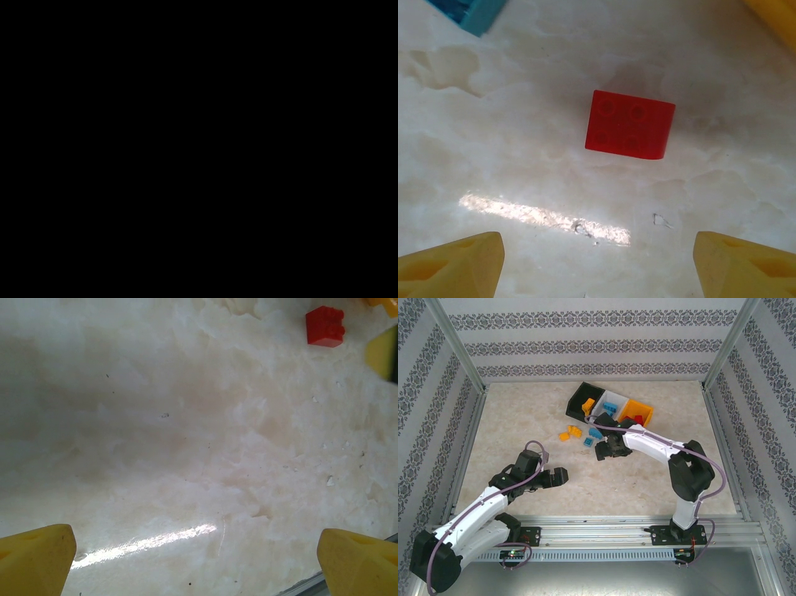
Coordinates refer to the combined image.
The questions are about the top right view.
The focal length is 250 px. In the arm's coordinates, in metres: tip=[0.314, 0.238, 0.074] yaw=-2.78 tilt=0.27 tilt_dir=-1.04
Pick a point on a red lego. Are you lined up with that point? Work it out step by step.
Red lego: at (629, 124)
Spot straight below the gripper: (602, 188)
Offset right in the picture ≈ 0.015 m
Offset up in the picture ≈ 0.042 m
Picture right, in the arm's axes = (cos(yaw), sin(yaw)) = (cos(-2.78), sin(-2.78)) = (-0.935, -0.354)
Picture up, in the arm's axes = (-sin(yaw), cos(yaw)) = (0.354, -0.935)
Move = offset right · picture right + offset up · picture up = 0.015 · (-0.935, -0.354) + 0.042 · (0.354, -0.935) = (0.001, -0.045) m
New position = tip + move = (0.314, 0.238) + (0.001, -0.045) = (0.315, 0.193) m
Distance to move = √(0.001² + (-0.045)²) = 0.045 m
Lined up (within 0.02 m)? 0.045 ≥ 0.02, so no
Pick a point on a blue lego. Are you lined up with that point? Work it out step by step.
Blue lego: at (473, 12)
Spot straight below the gripper: (602, 188)
Offset right in the picture ≈ -0.062 m
Offset up in the picture ≈ 0.097 m
Picture right, in the arm's axes = (cos(yaw), sin(yaw)) = (cos(-2.78), sin(-2.78)) = (-0.935, -0.354)
Picture up, in the arm's axes = (-sin(yaw), cos(yaw)) = (0.354, -0.935)
Move = offset right · picture right + offset up · picture up = -0.062 · (-0.935, -0.354) + 0.097 · (0.354, -0.935) = (0.092, -0.069) m
New position = tip + move = (0.314, 0.238) + (0.092, -0.069) = (0.406, 0.169) m
Distance to move = √(0.092² + (-0.069)²) = 0.115 m
Lined up (within 0.02 m)? 0.115 ≥ 0.02, so no
